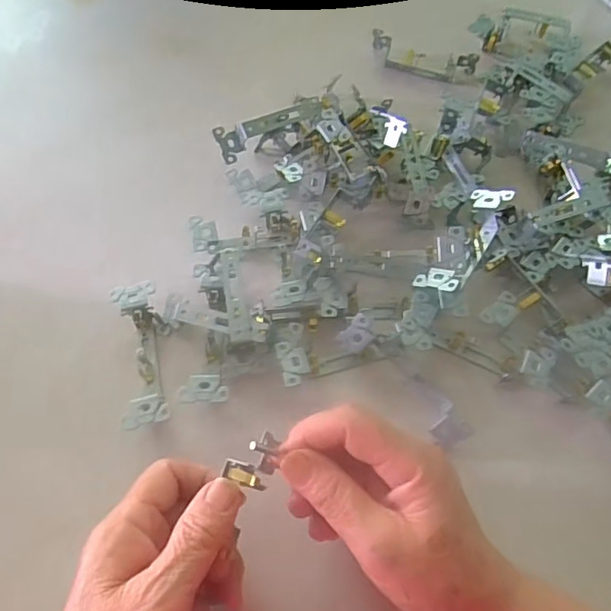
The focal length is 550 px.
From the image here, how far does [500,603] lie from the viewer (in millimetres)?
262

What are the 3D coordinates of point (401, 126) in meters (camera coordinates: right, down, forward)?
(0.076, -0.142, 0.433)

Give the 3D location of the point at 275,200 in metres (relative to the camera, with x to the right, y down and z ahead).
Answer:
(-0.024, -0.083, 0.436)

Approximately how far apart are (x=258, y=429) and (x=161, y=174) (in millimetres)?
241

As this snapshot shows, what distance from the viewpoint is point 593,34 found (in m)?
0.59

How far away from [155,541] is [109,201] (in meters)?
0.29

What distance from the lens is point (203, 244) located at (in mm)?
409

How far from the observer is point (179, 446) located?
37.3 centimetres

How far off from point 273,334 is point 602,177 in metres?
0.32

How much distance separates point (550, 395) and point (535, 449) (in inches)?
1.52

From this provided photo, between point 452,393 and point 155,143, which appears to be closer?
point 452,393

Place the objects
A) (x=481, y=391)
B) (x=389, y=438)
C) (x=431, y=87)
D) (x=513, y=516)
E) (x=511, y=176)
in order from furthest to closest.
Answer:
(x=431, y=87)
(x=511, y=176)
(x=481, y=391)
(x=513, y=516)
(x=389, y=438)

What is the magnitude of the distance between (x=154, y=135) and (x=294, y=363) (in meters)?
0.27

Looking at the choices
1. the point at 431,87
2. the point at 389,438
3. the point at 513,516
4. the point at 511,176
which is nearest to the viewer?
the point at 389,438

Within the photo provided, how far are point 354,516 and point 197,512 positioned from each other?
0.257 feet

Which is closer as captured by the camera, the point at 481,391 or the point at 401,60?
the point at 481,391

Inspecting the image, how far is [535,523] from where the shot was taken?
35.3 centimetres

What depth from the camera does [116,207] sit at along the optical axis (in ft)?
1.51

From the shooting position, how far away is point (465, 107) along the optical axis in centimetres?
49.4

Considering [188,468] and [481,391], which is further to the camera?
[481,391]

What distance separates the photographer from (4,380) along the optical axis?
395 millimetres

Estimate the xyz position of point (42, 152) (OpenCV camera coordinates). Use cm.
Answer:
(-23.4, -13.6, 48.7)

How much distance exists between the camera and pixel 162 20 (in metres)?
0.59
